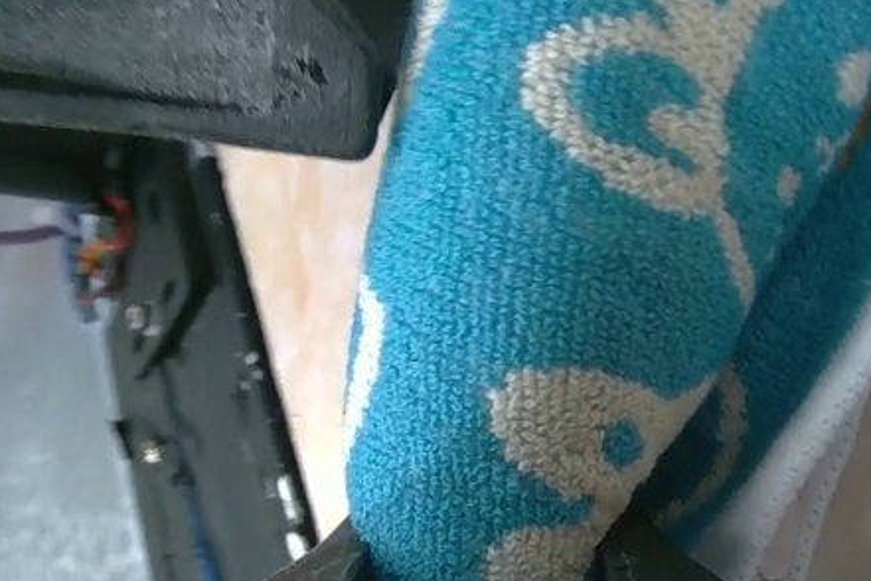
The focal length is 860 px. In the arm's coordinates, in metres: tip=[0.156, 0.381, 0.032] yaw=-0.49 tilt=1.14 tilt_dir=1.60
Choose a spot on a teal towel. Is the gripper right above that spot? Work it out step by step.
Teal towel: at (648, 166)
Spot straight below the gripper: (586, 486)
Error right in the image: about 0.056 m
Error up in the image: about 0.040 m
Image right, in the arm's axes = (cos(yaw), sin(yaw)) = (cos(-0.49), sin(-0.49)) = (0.882, -0.471)
Image up, in the arm's axes = (-sin(yaw), cos(yaw)) = (0.471, 0.882)
Move = error right * image right + error up * image up = 0.056 * (0.882, -0.471) + 0.040 * (0.471, 0.882) = (0.068, 0.009) m
Target = tip + move = (0.156, 0.381) + (0.068, 0.009) = (0.224, 0.390) m
Distance to move = sqrt(0.068^2 + 0.009^2) = 0.069 m
Lined up (within 0.02 m)? 0.069 >= 0.02, so no
